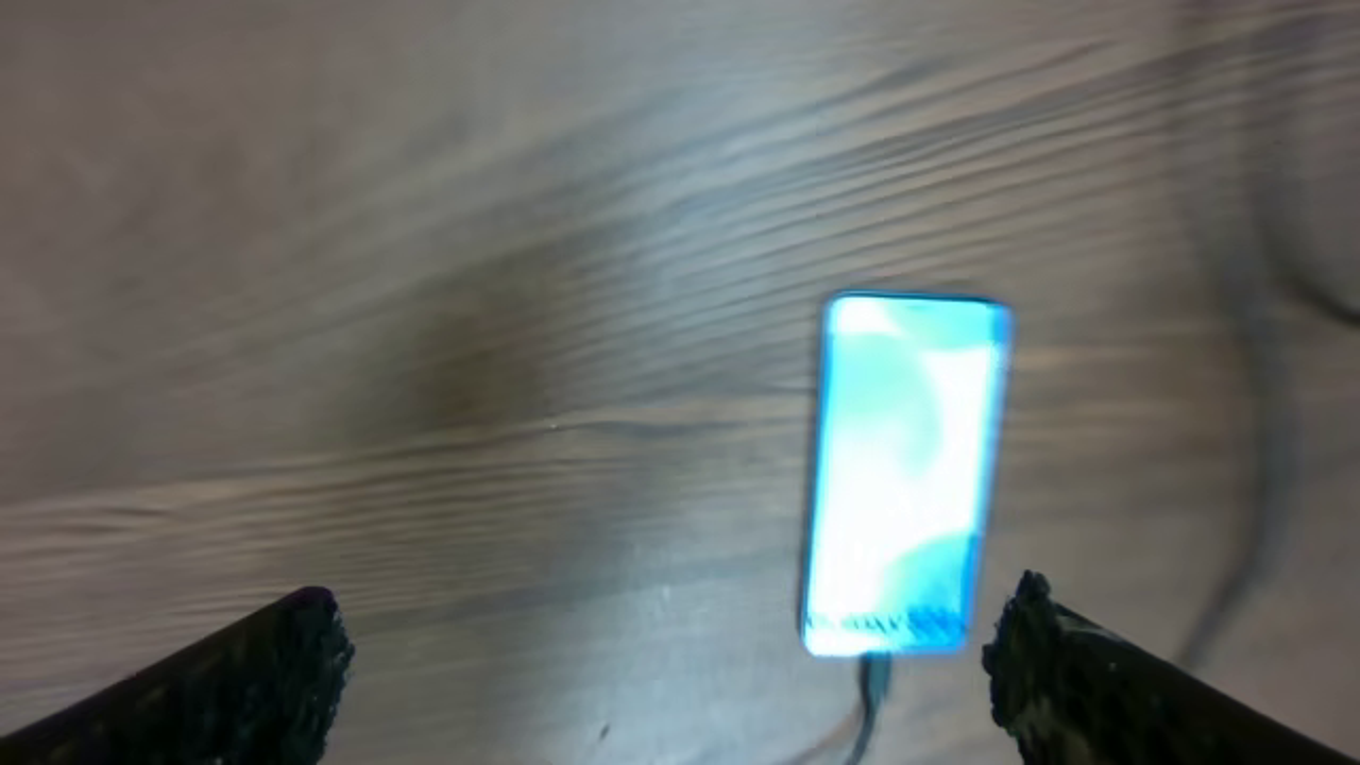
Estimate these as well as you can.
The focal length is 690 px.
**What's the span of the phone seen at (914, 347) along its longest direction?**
15.7 cm.

